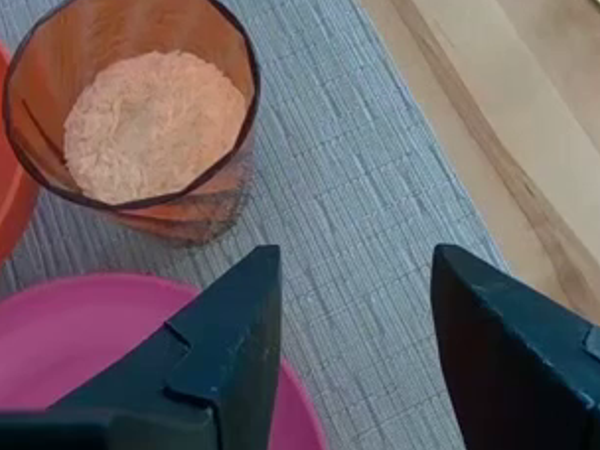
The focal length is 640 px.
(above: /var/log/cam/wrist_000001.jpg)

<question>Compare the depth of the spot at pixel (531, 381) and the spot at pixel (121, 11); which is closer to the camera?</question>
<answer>The spot at pixel (531, 381).</answer>
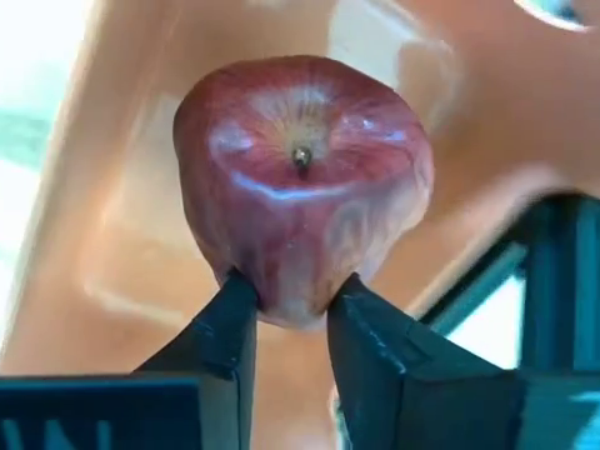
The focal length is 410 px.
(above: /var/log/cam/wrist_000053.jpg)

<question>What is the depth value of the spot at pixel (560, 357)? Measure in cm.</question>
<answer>14.2cm.</answer>
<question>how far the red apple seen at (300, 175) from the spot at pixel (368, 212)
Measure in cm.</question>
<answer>1.8cm.</answer>
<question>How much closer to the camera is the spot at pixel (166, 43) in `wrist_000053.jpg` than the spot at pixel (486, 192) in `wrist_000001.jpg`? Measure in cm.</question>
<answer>18.6cm.</answer>
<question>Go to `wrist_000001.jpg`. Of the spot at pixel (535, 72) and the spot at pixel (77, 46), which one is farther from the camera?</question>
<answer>The spot at pixel (535, 72).</answer>
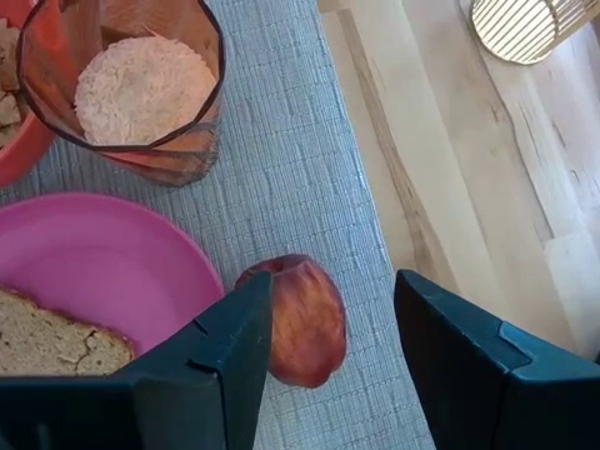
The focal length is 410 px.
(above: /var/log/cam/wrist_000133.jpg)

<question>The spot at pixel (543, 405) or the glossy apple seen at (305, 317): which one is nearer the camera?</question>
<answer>The spot at pixel (543, 405).</answer>
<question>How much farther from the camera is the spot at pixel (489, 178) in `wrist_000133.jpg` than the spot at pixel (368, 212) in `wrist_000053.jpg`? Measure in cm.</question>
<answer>22.3cm.</answer>
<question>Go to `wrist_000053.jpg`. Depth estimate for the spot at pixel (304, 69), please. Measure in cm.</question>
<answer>10.3cm.</answer>
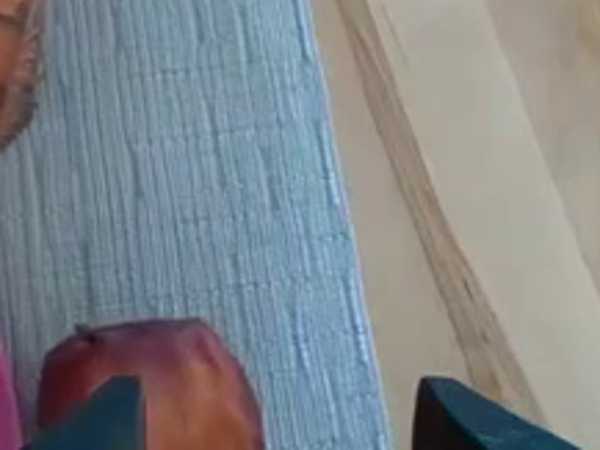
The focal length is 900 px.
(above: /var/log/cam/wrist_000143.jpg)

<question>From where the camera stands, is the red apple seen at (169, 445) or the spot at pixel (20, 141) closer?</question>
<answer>The red apple seen at (169, 445).</answer>
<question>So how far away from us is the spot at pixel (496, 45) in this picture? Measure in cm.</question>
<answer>35.1cm.</answer>
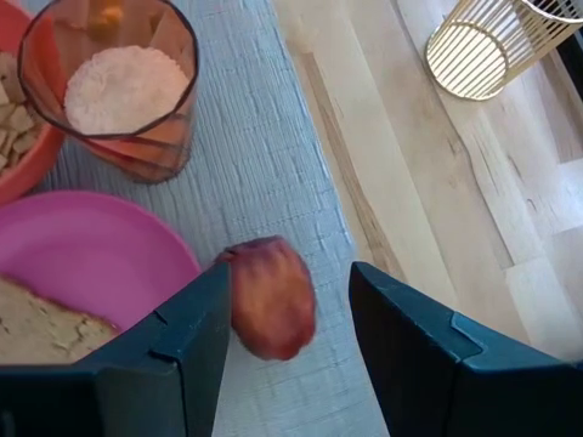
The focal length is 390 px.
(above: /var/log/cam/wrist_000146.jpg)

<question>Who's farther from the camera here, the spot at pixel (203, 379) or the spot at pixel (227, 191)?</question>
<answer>The spot at pixel (227, 191).</answer>
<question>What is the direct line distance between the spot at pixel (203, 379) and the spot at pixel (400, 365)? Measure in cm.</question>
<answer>3.9cm.</answer>
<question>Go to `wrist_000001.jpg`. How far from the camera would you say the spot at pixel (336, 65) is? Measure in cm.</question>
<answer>34.4cm.</answer>
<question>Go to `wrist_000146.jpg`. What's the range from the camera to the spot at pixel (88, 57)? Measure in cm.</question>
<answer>20.5cm.</answer>
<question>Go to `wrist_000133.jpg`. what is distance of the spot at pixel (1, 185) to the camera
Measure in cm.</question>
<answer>23.3cm.</answer>
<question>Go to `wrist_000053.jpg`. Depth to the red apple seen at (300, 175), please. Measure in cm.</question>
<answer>9.0cm.</answer>
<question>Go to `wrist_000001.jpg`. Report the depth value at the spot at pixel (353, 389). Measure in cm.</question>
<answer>30.0cm.</answer>
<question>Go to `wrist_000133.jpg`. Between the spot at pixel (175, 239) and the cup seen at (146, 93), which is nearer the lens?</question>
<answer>The cup seen at (146, 93).</answer>
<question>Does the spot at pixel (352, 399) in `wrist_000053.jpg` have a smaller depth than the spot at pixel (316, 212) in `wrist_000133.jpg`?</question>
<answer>Yes.</answer>
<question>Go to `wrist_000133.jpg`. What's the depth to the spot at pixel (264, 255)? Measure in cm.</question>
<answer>28.8cm.</answer>
